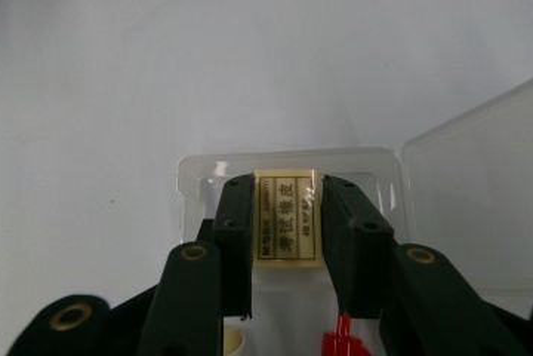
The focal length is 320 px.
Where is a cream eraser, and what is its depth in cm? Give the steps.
Position in the image: (287, 189)
Endpoints: (287, 169), (287, 267)
Span in pixels = 267 - 169 = 98 px
Physical span ≈ 2.7 cm
Depth = focal length · physical span / span in pixels = 320 · 2.7 / 98 = 8.8 cm
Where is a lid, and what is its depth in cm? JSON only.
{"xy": [486, 166], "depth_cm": 11.9}
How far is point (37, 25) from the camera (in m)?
0.16
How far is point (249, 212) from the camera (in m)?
0.08
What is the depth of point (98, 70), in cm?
15.0
